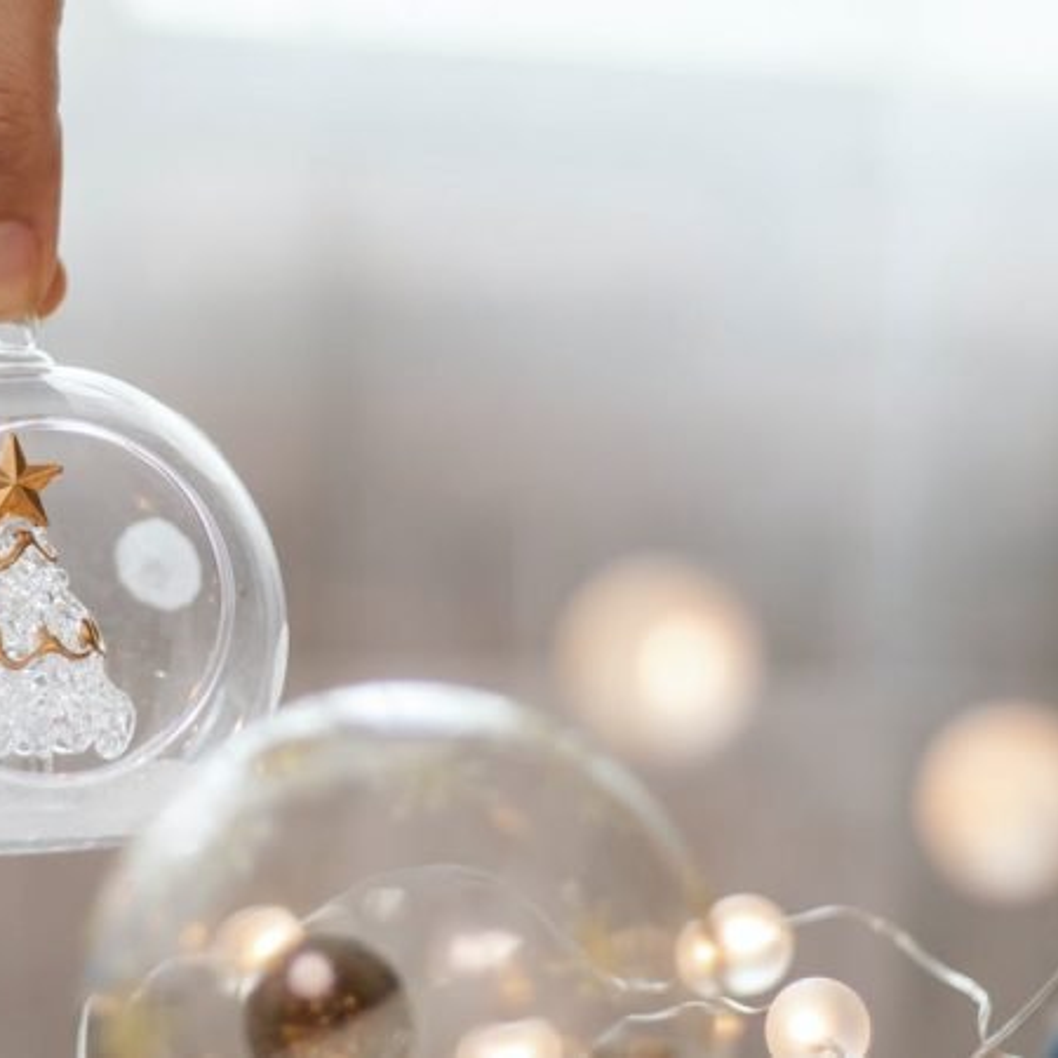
Work out whether point column 222, row 678 or point column 626, row 882 is the more distant one.
Answer:
point column 222, row 678
Estimate how far the white christmas tree figurine at column 17, row 645 lies from the glass dome ornament at column 8, row 610 in the physical scene. (in mm)
Answer:
6
Work out how much farther point column 139, row 746 lies from the camera than point column 490, row 774 does. (in mm)
Answer:
71
Are the camera and the glass dome ornament at column 8, row 610 separated by more than 900 millimetres? (Y/N)
Answer:
N
Camera distance of the white christmas tree figurine at column 17, row 645, in mm?
Answer:
488
